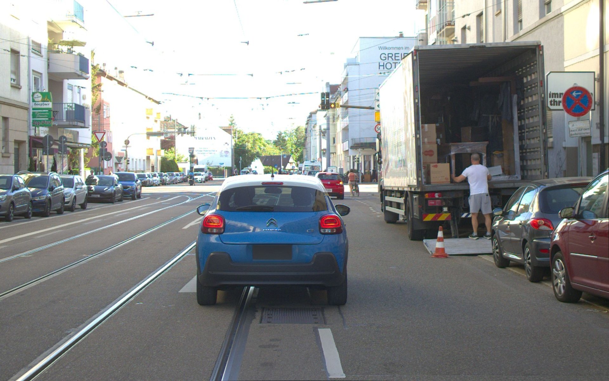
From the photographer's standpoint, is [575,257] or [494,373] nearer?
[494,373]

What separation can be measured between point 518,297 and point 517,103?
410 inches

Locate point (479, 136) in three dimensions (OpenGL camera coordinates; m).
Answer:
(3.95, 1.11, -24.29)

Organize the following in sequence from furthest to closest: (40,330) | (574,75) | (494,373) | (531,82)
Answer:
(574,75) > (531,82) > (40,330) > (494,373)

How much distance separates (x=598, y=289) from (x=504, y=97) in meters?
13.6

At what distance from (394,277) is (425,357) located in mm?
6819

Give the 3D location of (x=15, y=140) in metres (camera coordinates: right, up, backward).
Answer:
(-13.21, 2.09, -50.03)

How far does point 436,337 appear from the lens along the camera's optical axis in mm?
9882

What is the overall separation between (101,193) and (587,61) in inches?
1313

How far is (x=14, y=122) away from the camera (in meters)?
50.0

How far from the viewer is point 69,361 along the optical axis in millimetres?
8722

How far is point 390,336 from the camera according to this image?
9975mm

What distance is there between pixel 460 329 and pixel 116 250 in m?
11.3

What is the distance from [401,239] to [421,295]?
11.1 meters

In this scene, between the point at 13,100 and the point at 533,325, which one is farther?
the point at 13,100

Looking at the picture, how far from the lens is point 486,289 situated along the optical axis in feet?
46.7

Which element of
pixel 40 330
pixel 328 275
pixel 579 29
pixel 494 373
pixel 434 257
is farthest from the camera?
pixel 579 29

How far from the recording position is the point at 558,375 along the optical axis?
823cm

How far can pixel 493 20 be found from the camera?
130 feet

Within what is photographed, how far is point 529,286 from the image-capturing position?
1474cm

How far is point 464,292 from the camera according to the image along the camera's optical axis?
13902mm

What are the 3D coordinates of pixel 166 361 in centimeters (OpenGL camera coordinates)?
(-110, -140, -873)

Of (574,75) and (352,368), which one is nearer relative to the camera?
(352,368)
